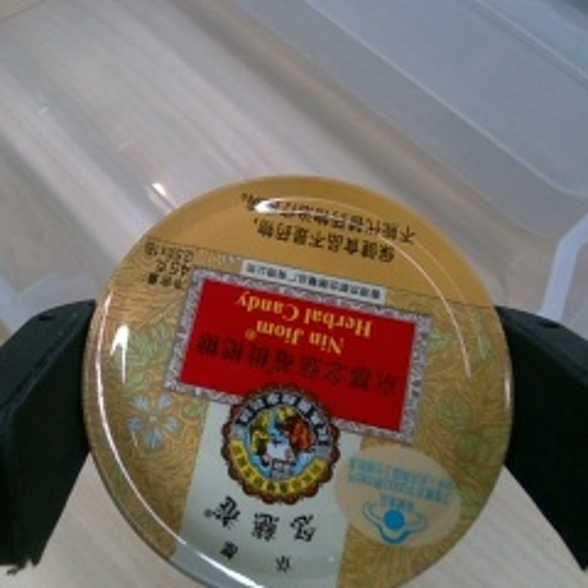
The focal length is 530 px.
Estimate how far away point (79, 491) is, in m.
0.20
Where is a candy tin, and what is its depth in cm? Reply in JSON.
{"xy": [297, 410], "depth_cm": 7.8}
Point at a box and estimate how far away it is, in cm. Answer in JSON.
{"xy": [23, 126], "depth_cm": 27.6}
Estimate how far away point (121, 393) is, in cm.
8.0
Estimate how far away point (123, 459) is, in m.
0.08
